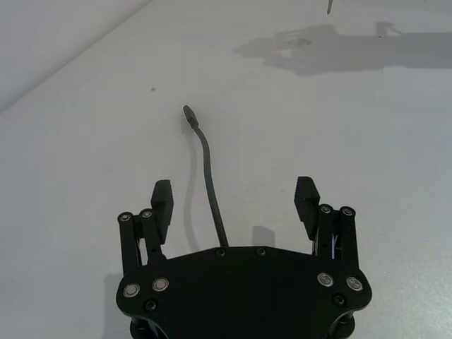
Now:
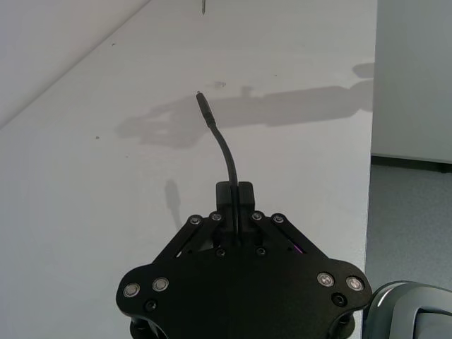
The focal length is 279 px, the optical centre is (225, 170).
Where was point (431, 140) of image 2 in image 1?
out of view
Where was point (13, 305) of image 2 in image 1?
[60, 253]
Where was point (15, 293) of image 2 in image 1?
[64, 241]
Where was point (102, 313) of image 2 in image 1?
hidden
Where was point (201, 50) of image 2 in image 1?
out of view
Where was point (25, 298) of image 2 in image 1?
[71, 248]
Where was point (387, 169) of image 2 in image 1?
out of view
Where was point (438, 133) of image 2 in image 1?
out of view
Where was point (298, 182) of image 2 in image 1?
[394, 170]
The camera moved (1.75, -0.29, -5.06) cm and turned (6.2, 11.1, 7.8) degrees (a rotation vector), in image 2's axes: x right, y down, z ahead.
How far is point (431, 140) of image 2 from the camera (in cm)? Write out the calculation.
Match in image 1: out of view, so can't triangulate
Estimated depth ≈ 108.1 cm
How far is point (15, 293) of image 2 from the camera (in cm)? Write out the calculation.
Match in image 1: (64, 241)
Lens distortion: small
Without the rotation = (64, 241) rotated by (-6.2, -11.1, -7.8) degrees = (-11, 317)
Disparity in x = -11 − 15 = -26 px
Pixels from centre = -11 − 225 = -236 px
Depth = (focal length × move right − pixels from centre × move ahead) ÷ disparity = (279 × 1.75 − (-236) × (-5.06)) ÷ (-26) = (488.25 − 1194.16) ÷ (-26) = -705.91 ÷ (-26) = 27.2 cm
